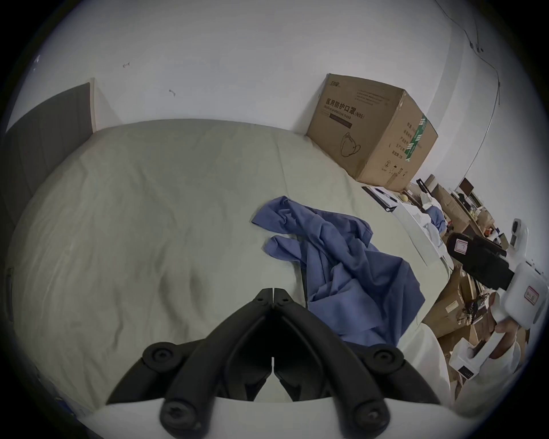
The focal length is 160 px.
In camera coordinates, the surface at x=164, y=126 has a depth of 60.0 cm.
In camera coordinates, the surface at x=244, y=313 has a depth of 7.6 cm.
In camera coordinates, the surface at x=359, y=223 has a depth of 31.4 cm.
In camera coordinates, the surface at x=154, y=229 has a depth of 24.3 cm.
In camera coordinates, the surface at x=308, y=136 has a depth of 104.8 cm.
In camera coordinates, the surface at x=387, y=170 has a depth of 68.4 cm.
